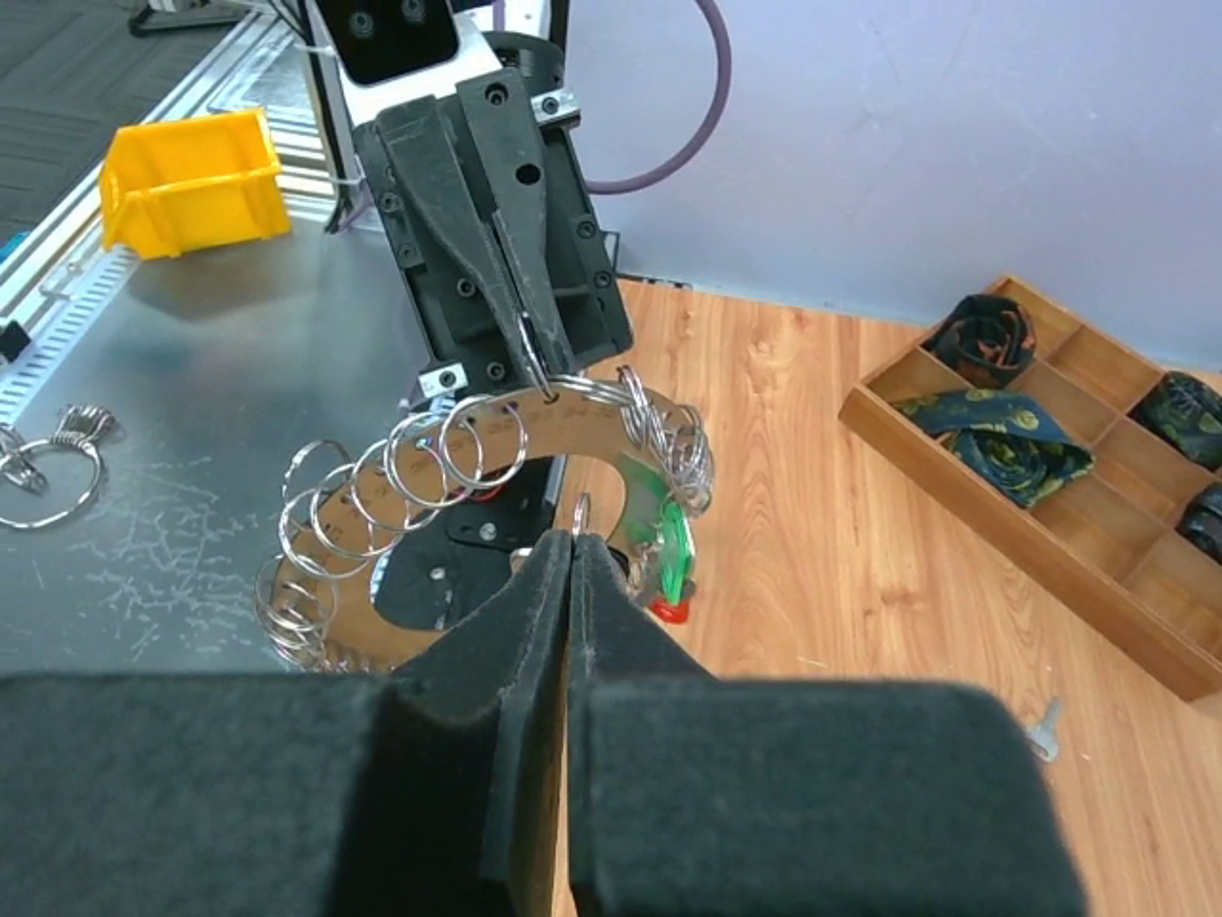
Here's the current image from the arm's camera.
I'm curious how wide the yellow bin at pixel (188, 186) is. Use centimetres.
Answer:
17.7 centimetres
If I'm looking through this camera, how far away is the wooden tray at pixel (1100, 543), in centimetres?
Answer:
62.7 centimetres
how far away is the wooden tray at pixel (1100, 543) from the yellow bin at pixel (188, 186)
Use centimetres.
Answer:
88.7 centimetres
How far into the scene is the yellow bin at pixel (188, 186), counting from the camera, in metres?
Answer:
0.700 metres
